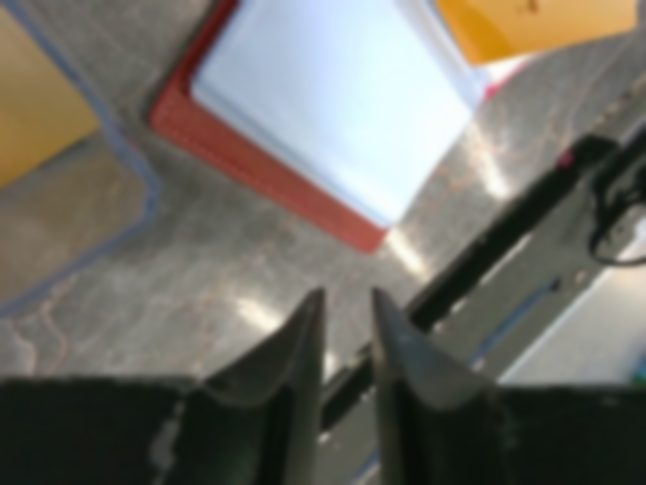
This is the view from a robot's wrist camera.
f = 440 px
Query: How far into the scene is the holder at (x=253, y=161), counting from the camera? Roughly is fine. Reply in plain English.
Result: The distance between the camera and the holder at (x=253, y=161) comes out to 142mm.
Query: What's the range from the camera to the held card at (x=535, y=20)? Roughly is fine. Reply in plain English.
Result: The camera is separated from the held card at (x=535, y=20) by 132mm.
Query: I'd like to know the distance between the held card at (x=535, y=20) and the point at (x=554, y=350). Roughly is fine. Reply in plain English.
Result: The direct distance between the held card at (x=535, y=20) and the point at (x=554, y=350) works out to 302mm.
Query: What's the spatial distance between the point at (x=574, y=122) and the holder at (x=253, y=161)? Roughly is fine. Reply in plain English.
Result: Straight-line distance, the point at (x=574, y=122) to the holder at (x=253, y=161): 178mm.
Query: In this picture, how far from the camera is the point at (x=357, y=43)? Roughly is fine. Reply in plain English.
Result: The range from the camera to the point at (x=357, y=43) is 133mm.
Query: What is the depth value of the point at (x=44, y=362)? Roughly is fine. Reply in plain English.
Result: The point at (x=44, y=362) is at a depth of 147mm.
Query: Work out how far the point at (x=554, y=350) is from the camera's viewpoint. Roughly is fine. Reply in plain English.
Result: Looking through the camera, the point at (x=554, y=350) is about 353mm away.
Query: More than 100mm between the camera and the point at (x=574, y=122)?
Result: Yes.
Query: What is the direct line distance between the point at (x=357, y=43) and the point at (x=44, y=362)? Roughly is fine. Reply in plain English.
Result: Between the point at (x=357, y=43) and the point at (x=44, y=362), the distance is 143mm.
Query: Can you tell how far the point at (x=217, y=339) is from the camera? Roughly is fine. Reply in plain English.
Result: Measured from the camera, the point at (x=217, y=339) is 178mm away.
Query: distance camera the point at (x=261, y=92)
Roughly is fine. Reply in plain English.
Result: The range from the camera to the point at (x=261, y=92) is 127mm.
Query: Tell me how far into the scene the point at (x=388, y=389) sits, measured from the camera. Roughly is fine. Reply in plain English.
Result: The z-distance from the camera to the point at (x=388, y=389) is 73mm.
